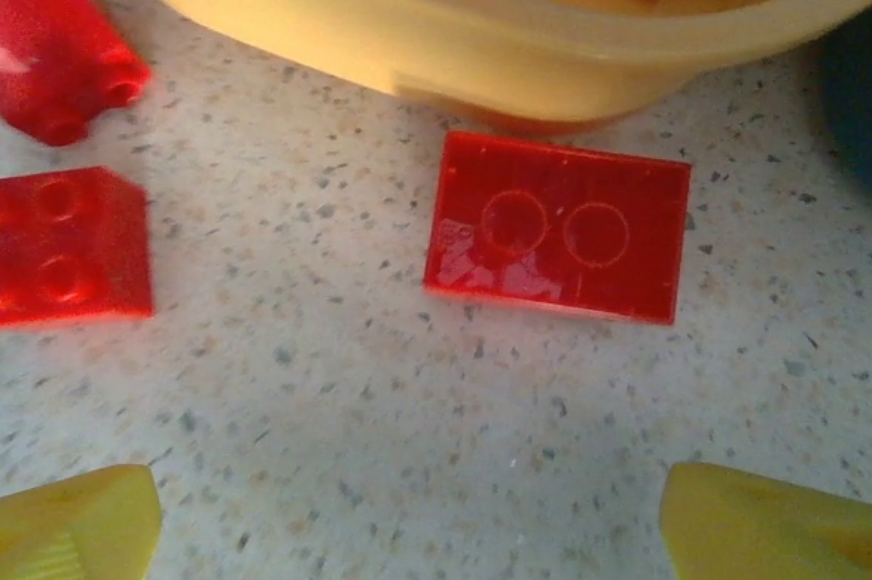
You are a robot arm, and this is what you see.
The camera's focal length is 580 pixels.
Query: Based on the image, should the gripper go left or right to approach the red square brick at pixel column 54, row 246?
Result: left
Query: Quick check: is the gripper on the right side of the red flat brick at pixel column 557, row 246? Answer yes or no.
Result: no
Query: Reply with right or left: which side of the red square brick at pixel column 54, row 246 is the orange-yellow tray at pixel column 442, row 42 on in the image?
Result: right
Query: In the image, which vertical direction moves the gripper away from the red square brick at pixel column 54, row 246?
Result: down
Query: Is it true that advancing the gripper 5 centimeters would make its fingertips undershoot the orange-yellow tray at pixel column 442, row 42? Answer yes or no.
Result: no
